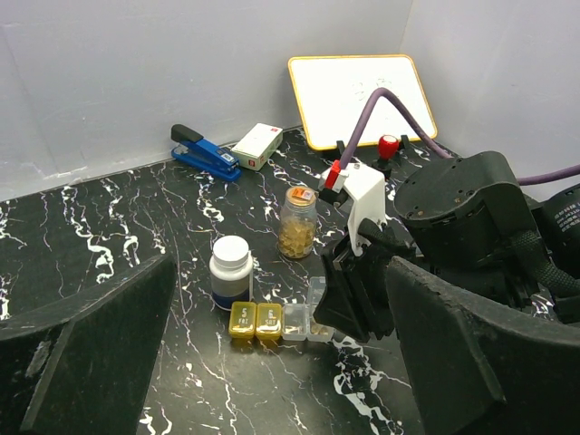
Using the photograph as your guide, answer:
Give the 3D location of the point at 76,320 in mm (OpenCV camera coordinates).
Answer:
(-48, 23, 82)

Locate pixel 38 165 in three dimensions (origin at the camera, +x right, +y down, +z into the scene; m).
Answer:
(-0.405, -0.090, 0.581)

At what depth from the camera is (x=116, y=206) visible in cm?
56.1

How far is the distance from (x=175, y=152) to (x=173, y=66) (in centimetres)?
15.1

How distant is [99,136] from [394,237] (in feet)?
1.762

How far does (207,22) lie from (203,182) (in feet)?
0.900

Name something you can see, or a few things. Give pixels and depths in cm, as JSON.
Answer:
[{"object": "box", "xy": [272, 320], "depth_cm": 39.8}]

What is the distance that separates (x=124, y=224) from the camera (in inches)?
20.92

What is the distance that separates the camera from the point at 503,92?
27.13 inches

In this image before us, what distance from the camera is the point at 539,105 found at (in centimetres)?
64.2

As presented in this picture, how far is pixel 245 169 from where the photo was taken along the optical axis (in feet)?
2.164

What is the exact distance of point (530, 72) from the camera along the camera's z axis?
2.099 feet

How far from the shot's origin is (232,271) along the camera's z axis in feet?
1.276

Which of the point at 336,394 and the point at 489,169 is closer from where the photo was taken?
the point at 489,169

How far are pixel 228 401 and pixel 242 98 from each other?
56.7 centimetres

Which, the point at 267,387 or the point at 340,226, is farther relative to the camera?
the point at 340,226

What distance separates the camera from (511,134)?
2.290ft

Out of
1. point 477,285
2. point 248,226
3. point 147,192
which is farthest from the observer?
point 147,192
